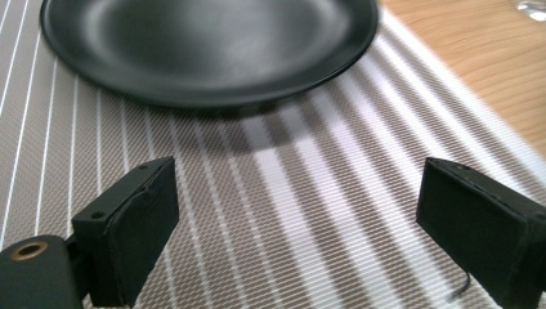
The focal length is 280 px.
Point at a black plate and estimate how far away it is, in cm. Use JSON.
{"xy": [179, 53], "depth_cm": 18.1}
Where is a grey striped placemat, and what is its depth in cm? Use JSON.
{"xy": [298, 234], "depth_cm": 12.4}
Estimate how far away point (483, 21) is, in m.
0.233
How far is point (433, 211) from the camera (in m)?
0.082
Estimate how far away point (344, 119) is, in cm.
16.3
